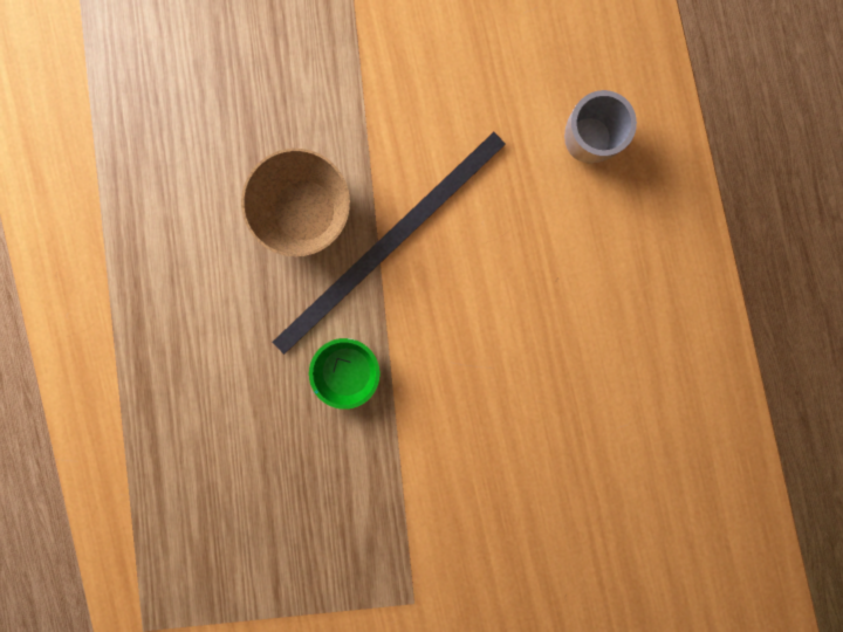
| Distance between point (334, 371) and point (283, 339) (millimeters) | 48 mm |
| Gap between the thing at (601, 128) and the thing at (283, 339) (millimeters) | 47 mm |
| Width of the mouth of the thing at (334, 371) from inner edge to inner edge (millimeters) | 49 mm |
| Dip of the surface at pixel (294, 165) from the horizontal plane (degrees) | 65° |
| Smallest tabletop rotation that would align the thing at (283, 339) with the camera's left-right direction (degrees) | 44° |
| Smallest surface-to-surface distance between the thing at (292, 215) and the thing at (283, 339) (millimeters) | 29 mm |
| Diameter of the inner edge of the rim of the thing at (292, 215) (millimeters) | 78 mm |
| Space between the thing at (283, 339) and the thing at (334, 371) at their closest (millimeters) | 21 mm |
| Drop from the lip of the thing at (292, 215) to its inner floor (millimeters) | 34 mm |
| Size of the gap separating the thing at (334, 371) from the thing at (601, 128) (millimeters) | 221 mm |
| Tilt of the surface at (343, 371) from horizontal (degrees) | 0° |
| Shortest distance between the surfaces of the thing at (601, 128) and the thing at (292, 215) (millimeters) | 173 mm |
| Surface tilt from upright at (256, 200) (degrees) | 24° |
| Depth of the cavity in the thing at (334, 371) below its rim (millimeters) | 15 mm |
